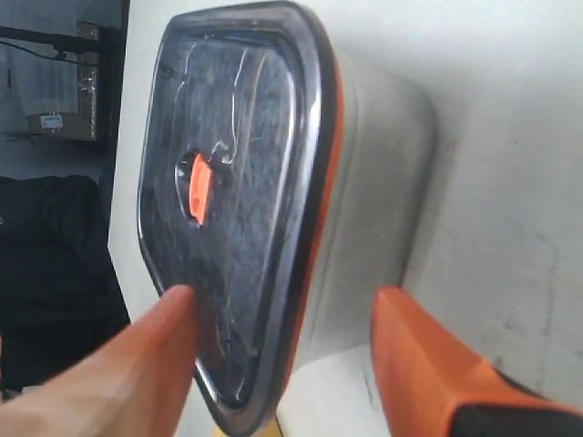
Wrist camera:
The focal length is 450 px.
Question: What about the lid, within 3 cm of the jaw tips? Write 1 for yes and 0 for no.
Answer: 0

